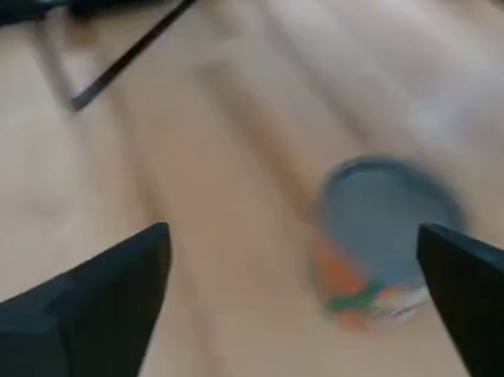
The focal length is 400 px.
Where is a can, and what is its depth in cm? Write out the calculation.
Pixel: (383, 198)
Edge pixels: (336, 319), (414, 167)
Apparent span = sqrt((414 - 336)**2 + (319 - 167)**2) = 171 px
Actual span ~ 8.5 cm
Distance from the camera = focal length * actual span / apparent span = 400 * 8.5 / 171 = 19.9 cm
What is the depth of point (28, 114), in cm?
28.8
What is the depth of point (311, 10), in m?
0.383
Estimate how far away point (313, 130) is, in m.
0.281
